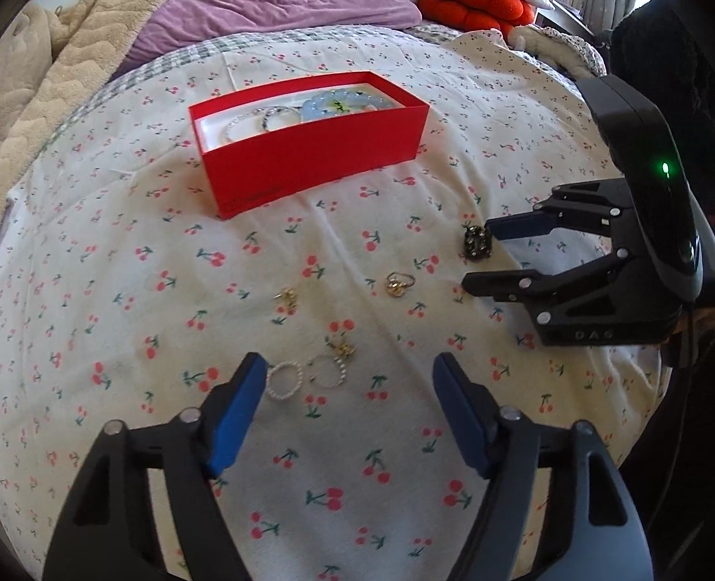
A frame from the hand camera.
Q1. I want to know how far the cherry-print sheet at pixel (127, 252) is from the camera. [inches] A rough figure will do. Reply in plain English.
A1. Looking through the camera, the cherry-print sheet at pixel (127, 252) is about 6 in away.

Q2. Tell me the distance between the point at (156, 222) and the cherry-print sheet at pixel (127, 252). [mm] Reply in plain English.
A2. Between the point at (156, 222) and the cherry-print sheet at pixel (127, 252), the distance is 30 mm.

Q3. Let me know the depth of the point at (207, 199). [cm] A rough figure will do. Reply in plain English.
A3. The camera is separated from the point at (207, 199) by 18 cm.

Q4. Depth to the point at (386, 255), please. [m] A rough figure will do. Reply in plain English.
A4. From the lens, the point at (386, 255) is about 0.18 m away.

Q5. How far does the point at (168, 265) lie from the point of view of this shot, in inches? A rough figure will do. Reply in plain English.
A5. The point at (168, 265) is at a depth of 6 in.

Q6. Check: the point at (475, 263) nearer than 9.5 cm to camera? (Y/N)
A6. N

